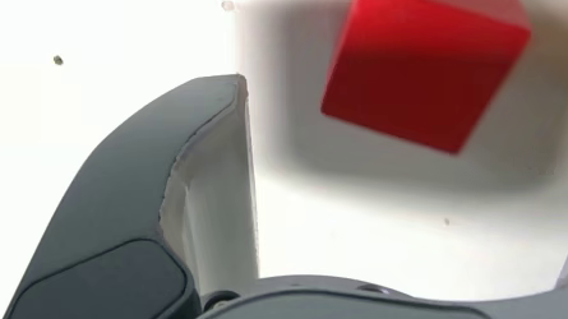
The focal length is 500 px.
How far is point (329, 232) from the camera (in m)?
0.22
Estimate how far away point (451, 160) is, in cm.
18.2
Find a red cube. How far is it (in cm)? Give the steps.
Position in the image: (437, 32)
Edge pixels: (345, 21), (507, 72)
Apparent size = sqrt((507 - 345)**2 + (72 - 21)**2) = 170 px
Real size ~ 4.0 cm
Depth = focal length * real size / apparent size = 500 * 4.0 / 170 = 11.8 cm
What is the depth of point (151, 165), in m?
0.09
